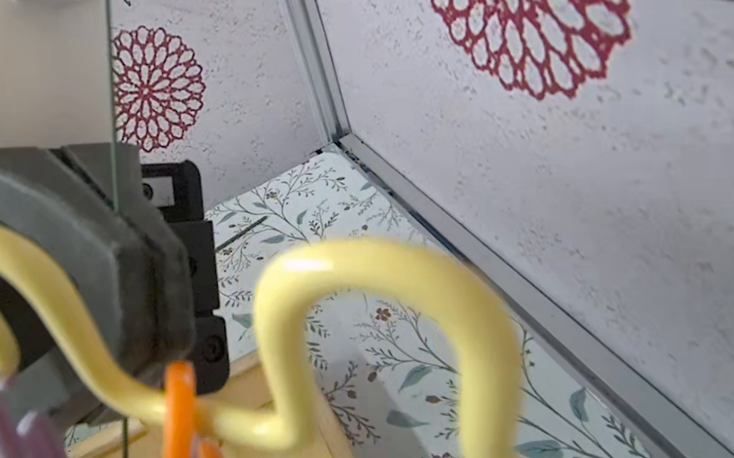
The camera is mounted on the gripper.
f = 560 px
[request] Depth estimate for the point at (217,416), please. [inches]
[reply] The point at (217,416) sits 3.8 inches from the camera.
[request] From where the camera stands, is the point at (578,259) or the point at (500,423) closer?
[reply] Of the two, the point at (578,259) and the point at (500,423), the one nearest the camera is the point at (500,423).
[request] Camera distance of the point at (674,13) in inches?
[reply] The point at (674,13) appears at a camera distance of 13.2 inches.
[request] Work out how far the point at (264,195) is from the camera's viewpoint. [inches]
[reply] From where the picture was taken, the point at (264,195) is about 29.9 inches away.
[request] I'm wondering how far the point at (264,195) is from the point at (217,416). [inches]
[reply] The 3D distance between the point at (217,416) and the point at (264,195) comes to 26.6 inches.
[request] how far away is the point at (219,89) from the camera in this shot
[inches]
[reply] The point at (219,89) is at a depth of 30.4 inches.
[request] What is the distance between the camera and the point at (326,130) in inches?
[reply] The distance between the lens and the point at (326,130) is 33.8 inches.
